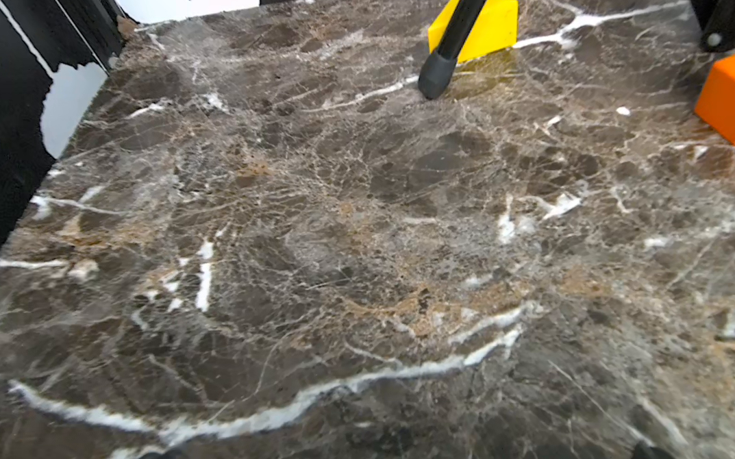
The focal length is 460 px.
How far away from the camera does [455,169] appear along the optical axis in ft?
0.791

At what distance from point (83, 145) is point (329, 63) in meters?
0.172

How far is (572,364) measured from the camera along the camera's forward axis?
0.173 m

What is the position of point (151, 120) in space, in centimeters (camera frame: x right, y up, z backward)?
(-14.6, 7.0, -32.1)

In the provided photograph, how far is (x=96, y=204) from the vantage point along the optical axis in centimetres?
28.1

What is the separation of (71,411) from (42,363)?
33 millimetres

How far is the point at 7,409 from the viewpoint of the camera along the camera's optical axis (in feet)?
0.699

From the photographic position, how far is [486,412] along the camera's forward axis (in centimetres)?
17.0

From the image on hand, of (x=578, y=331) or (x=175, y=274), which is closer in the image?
(x=578, y=331)

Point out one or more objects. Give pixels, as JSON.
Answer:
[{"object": "yellow block", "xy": [484, 26]}]

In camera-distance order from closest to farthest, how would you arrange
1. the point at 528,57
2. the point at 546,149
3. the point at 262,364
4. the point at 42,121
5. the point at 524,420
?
the point at 524,420 < the point at 262,364 < the point at 546,149 < the point at 528,57 < the point at 42,121

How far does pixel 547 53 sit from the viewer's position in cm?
28.2

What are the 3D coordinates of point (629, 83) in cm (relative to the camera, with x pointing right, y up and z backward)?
(15.0, 7.8, -25.1)

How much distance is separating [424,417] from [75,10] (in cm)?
42.9

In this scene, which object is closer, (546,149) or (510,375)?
(510,375)

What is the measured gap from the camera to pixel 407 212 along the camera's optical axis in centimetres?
23.1

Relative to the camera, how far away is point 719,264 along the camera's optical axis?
0.182m
